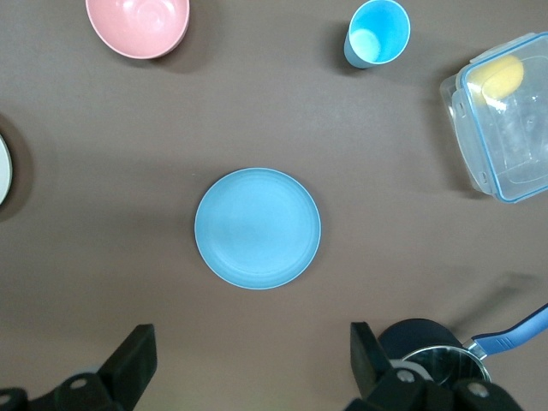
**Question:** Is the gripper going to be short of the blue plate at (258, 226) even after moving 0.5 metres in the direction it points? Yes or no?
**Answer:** no

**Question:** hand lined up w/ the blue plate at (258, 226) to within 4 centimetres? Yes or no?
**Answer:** yes

